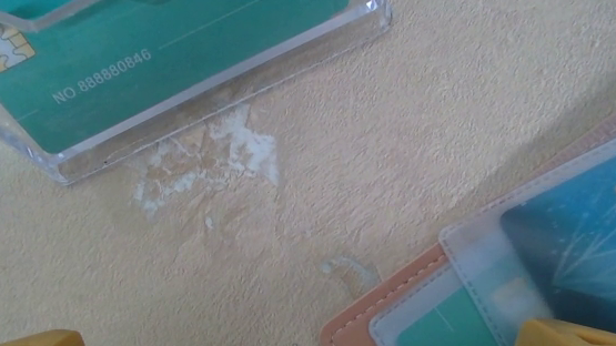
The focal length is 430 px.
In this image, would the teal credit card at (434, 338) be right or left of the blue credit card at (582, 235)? left
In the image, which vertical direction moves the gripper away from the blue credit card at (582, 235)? down
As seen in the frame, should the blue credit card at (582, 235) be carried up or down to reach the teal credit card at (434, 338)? down
